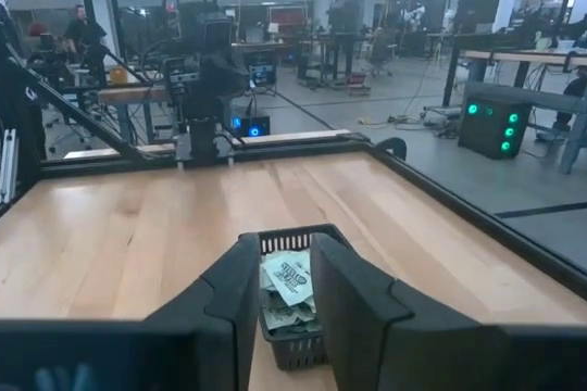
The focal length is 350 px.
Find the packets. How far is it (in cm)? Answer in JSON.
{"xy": [287, 285], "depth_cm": 32.2}
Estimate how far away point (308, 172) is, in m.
0.70
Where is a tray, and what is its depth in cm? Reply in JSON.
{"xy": [284, 236], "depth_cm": 39.9}
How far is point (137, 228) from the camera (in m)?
0.53
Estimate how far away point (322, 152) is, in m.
0.80
